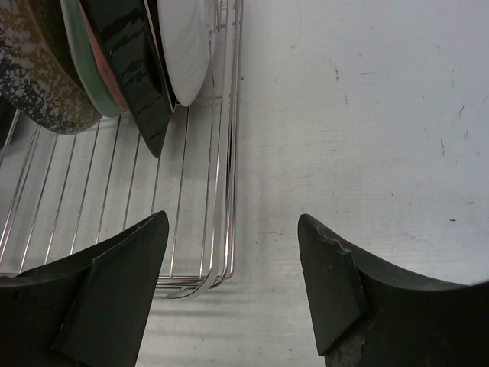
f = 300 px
> Does reaching the grey speckled plate @ [40, 80] mean moving the hand left or right? Answer in a sentence.
In the photo, the grey speckled plate @ [40, 80] is found to the left of the gripper.
> How much further along its pointing direction must the tool tip go to reach the level of the white plate @ [186, 19]? Answer in a sentence.
The approach-axis offset between the TCP and the white plate @ [186, 19] is 6.3 inches.
> Is the white plate @ [186, 19] leftwards compared to the claw?
yes
> Could you work out how far sideways the hand needs to shift to line up with the dish rack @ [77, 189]? Answer in a sentence.
Measured left/right from the fingertips, the dish rack sits 8.0 inches to the left.
> How far are the fingers' ends from the teal plate @ [80, 49]? Answer in a sentence.
The distance from the fingertips to the teal plate @ [80, 49] is 7.5 inches.
